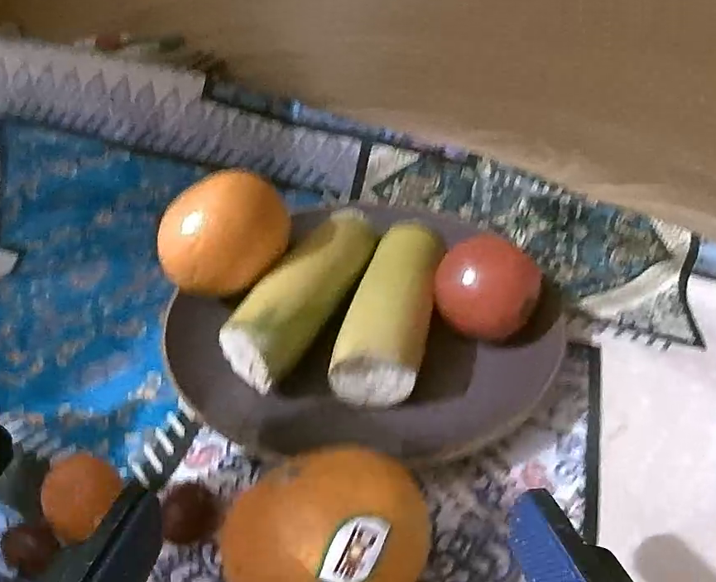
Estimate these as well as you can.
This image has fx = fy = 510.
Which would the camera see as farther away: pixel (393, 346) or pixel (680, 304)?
pixel (680, 304)
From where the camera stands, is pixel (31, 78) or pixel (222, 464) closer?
pixel (222, 464)
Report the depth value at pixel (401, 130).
approx. 357 millimeters
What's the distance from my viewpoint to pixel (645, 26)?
approx. 253 millimeters
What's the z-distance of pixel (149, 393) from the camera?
approx. 226 millimeters
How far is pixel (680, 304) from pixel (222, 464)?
approx. 295 millimeters
